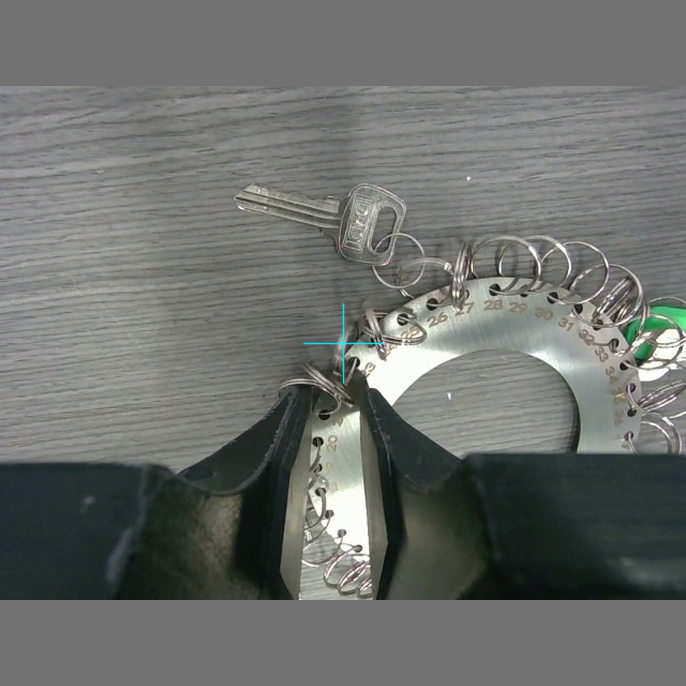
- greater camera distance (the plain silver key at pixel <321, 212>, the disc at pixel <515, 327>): the disc
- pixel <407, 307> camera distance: 14.5 centimetres
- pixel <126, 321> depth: 13.6 centimetres
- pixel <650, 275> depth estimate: 15.6 centimetres
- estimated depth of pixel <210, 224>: 12.9 centimetres
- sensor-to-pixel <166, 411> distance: 14.8 centimetres
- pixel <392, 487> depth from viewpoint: 7.7 centimetres
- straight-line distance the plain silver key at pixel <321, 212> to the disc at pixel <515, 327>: 8.1 centimetres
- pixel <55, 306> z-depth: 13.1 centimetres
